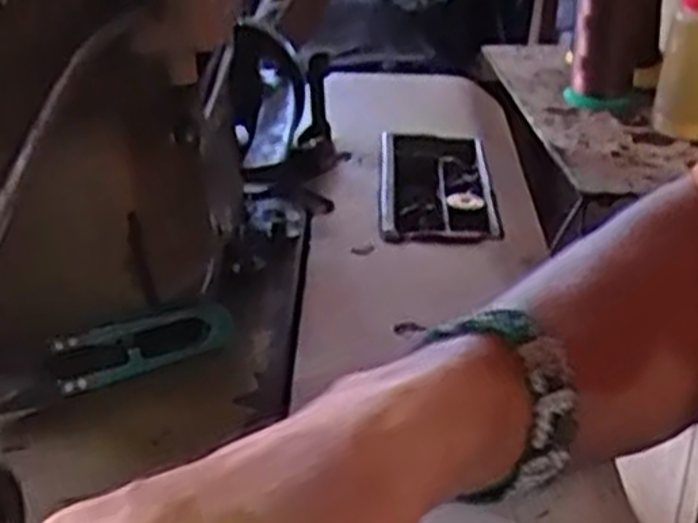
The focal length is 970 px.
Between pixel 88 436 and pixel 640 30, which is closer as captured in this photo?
pixel 88 436

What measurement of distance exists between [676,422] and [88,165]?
0.231 meters

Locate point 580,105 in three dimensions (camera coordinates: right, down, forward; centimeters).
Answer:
(19.4, -13.2, 79.9)

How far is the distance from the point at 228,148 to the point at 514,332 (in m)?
0.261

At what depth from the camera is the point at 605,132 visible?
0.744 metres

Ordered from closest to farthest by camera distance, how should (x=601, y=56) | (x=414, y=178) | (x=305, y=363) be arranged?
(x=305, y=363) < (x=414, y=178) < (x=601, y=56)

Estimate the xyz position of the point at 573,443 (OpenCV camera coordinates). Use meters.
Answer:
(0.073, 0.060, 0.314)

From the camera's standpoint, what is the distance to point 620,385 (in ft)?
1.061

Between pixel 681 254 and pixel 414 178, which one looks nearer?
pixel 681 254

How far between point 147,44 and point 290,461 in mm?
145

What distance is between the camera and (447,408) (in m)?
0.276

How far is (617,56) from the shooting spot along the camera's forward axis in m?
0.780

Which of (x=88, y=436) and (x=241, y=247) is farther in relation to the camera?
(x=241, y=247)

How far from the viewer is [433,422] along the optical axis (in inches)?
10.69

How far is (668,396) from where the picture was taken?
0.342 metres

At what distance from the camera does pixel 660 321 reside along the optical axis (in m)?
0.338

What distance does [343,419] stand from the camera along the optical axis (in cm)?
27.0

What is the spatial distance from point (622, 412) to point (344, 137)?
0.305 metres

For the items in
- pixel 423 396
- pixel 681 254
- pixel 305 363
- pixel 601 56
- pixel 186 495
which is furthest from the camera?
pixel 601 56

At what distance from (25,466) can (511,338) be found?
17.5 cm

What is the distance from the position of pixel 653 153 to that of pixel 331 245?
33.1cm

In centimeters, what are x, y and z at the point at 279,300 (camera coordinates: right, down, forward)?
(-3.0, 1.7, 43.6)

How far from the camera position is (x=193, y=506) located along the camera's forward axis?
23.2 cm
